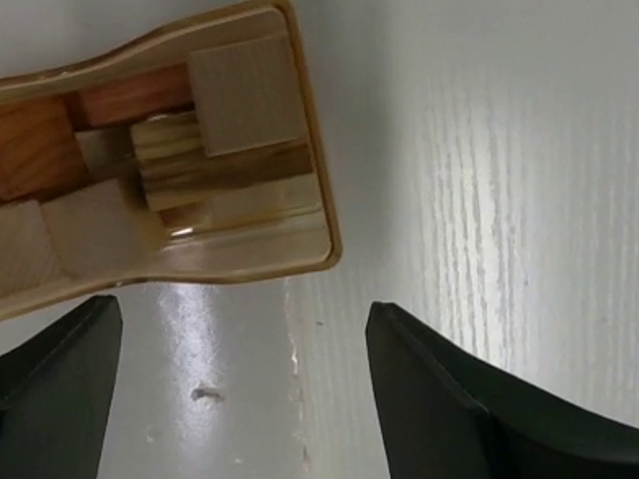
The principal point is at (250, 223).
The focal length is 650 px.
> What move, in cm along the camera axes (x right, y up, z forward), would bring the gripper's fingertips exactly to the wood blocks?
(-4.9, 2.0, 6.7)
